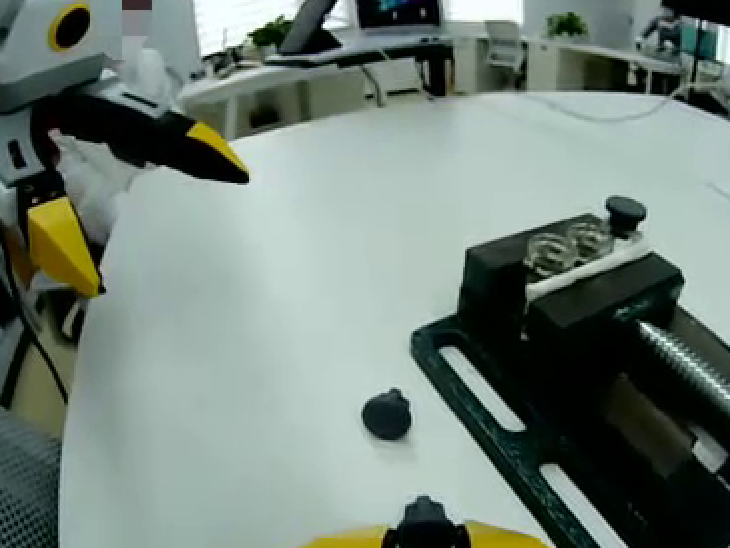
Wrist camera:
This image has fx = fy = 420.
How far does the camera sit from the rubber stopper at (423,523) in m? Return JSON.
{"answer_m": 0.11}
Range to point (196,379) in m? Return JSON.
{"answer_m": 0.19}
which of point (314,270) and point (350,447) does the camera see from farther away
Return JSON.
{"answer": "point (314,270)"}
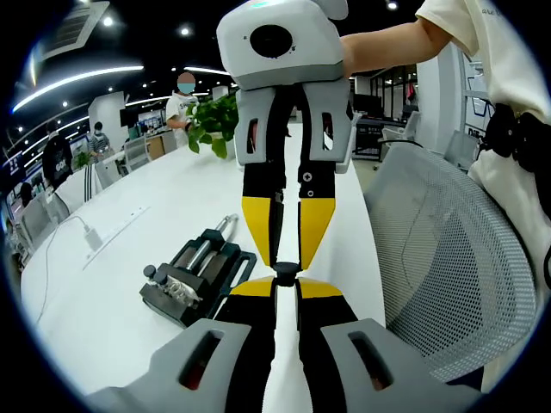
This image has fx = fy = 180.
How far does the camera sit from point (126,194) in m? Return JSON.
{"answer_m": 0.55}
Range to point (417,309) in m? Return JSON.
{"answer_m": 0.14}
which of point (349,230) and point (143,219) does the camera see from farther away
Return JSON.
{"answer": "point (143,219)"}
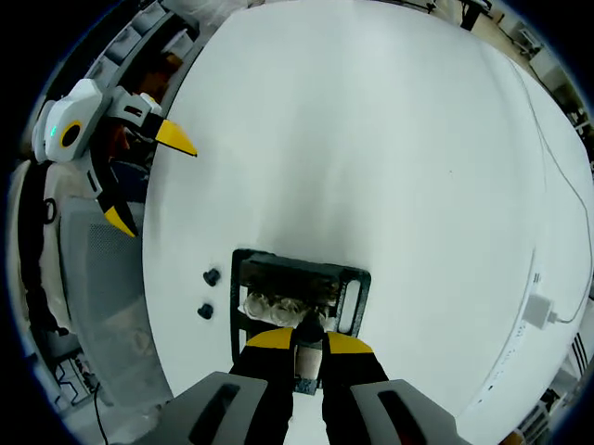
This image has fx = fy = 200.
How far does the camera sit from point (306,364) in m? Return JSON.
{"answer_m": 0.16}
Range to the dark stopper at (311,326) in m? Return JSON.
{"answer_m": 0.12}
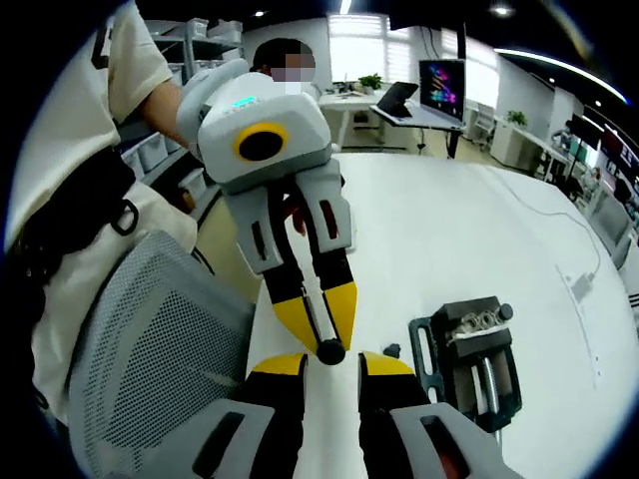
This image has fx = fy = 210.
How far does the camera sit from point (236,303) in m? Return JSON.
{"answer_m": 0.24}
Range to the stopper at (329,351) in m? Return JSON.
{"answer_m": 0.13}
